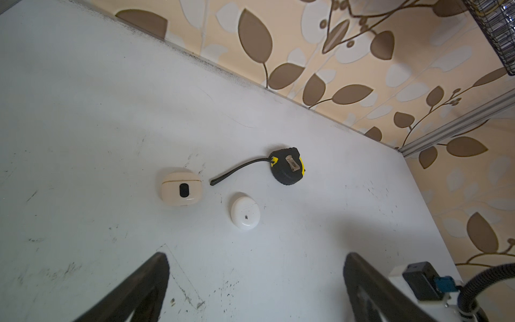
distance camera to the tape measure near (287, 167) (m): 0.353
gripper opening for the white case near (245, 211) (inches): 1.9
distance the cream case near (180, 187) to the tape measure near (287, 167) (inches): 7.7
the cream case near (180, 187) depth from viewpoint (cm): 24.9
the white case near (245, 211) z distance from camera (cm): 28.4
